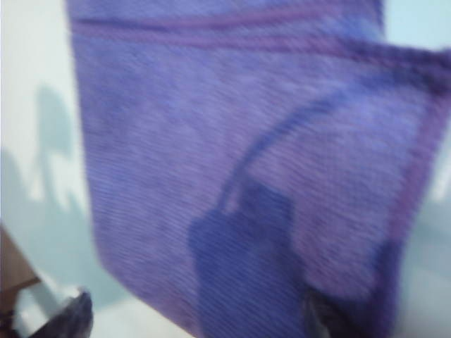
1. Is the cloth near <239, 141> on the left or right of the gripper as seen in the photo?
right
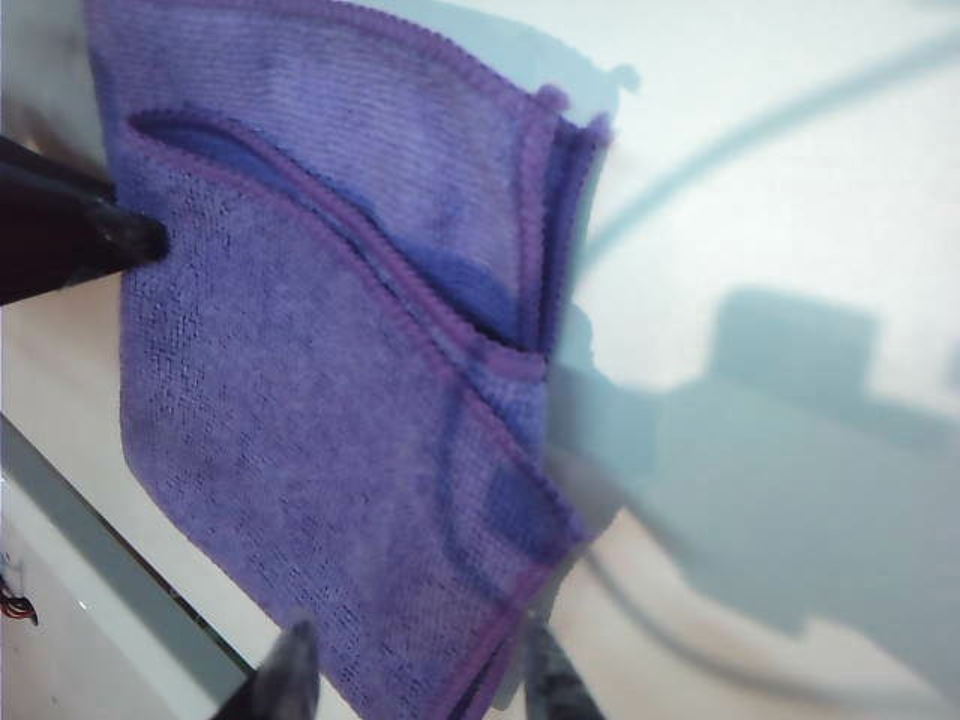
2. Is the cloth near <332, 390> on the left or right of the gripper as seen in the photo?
left
